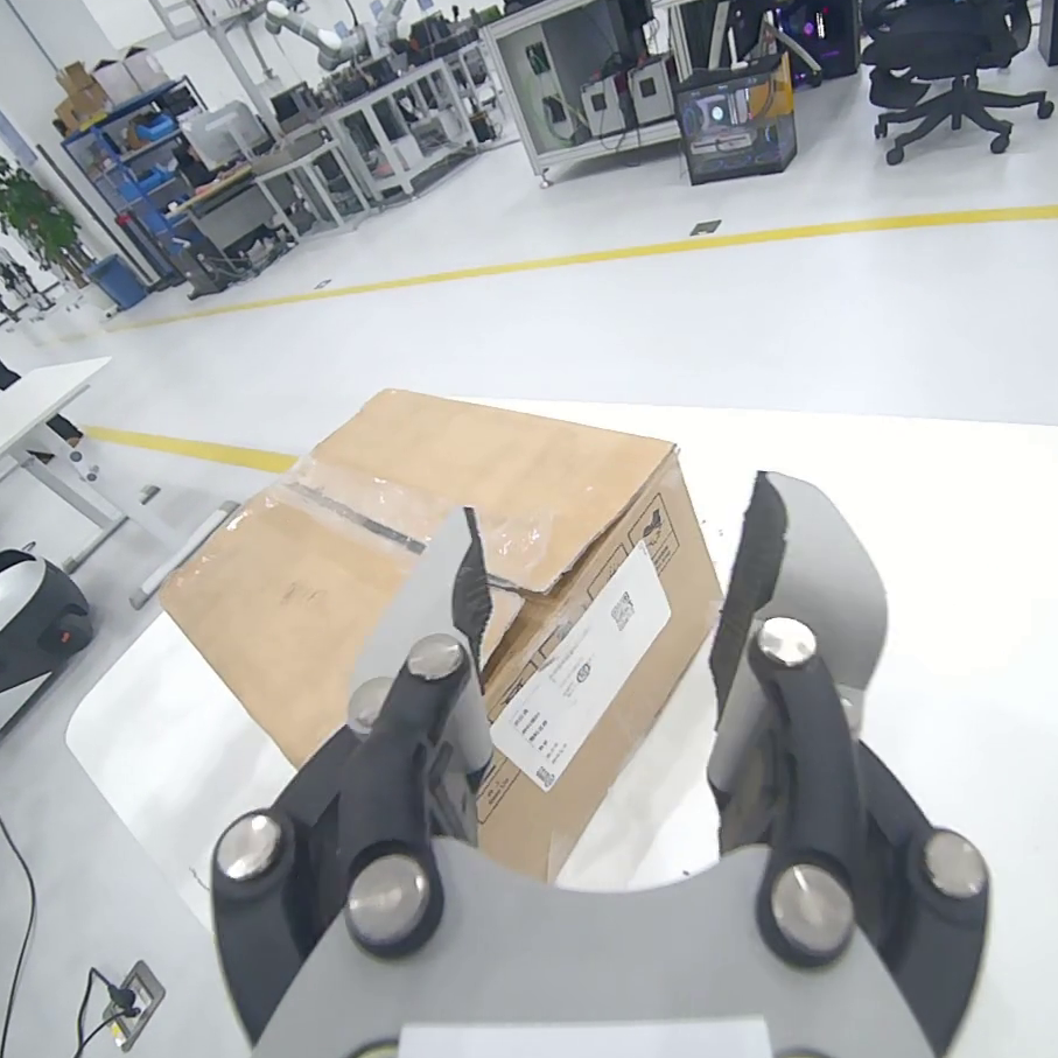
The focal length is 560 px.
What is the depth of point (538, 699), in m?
0.28
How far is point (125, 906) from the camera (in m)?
1.12
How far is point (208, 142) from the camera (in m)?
4.30
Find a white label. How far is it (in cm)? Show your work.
Location: (588, 661)
Endpoints: (515, 765), (659, 579)
Apparent span = √((659 - 515)² + (765 - 579)²) = 235 px
Real span ≈ 12.9 cm
Distance from the camera = focal length × real span / apparent span = 560 × 12.9 / 235 = 30.7 cm
